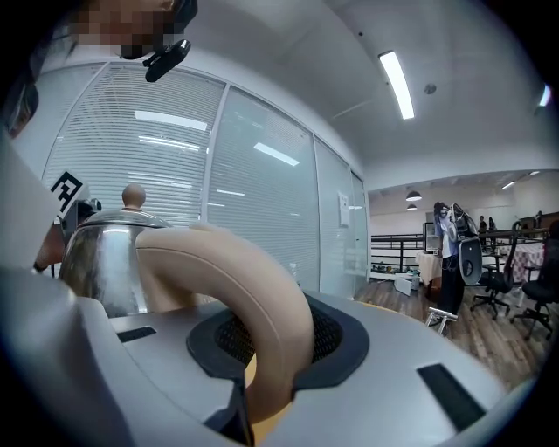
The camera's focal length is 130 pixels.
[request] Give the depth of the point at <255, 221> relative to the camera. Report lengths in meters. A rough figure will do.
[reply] Around 0.87 m.
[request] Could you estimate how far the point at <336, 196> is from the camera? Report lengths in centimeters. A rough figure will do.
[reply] 164 cm or so.
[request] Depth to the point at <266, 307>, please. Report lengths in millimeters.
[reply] Depth: 65 mm.
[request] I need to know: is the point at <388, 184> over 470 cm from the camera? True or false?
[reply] False.
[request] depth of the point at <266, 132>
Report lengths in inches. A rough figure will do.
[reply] It's roughly 38 in from the lens.
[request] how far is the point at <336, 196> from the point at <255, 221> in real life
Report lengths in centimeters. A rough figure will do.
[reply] 123 cm
